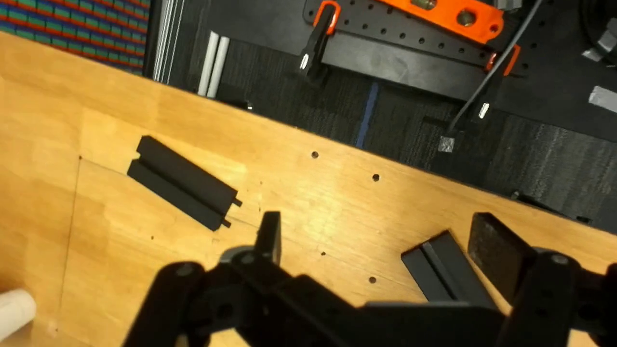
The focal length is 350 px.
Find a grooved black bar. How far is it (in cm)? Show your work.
Location: (213, 193)
Edge pixels: (138, 145), (230, 204)
Apparent size = sqrt((230 - 138)^2 + (204 - 145)^2) = 109 px
True size: about 15.8 cm
Depth = focal length * true size / apparent size = 350 * 15.8 / 109 = 50.7 cm
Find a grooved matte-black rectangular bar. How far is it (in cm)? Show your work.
Location: (435, 261)
Edge pixels: (425, 296), (471, 267)
Apparent size = sqrt((471 - 425)^2 + (296 - 267)^2) = 54 px
True size: about 6.0 cm
Depth = focal length * true size / apparent size = 350 * 6.0 / 54 = 38.9 cm
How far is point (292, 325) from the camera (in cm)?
9.0
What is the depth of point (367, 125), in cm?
127.2
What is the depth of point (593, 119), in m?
0.424
